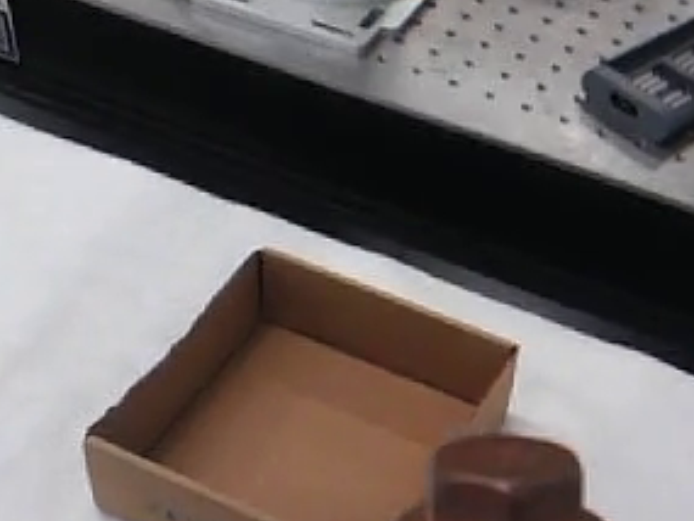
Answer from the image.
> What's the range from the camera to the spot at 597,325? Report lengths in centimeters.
68.4
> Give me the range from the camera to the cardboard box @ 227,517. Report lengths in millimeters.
534
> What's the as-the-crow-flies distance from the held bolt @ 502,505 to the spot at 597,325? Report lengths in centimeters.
60.2
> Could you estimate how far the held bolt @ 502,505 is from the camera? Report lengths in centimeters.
9.7
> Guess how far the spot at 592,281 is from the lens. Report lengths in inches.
27.9
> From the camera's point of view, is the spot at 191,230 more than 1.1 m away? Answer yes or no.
no
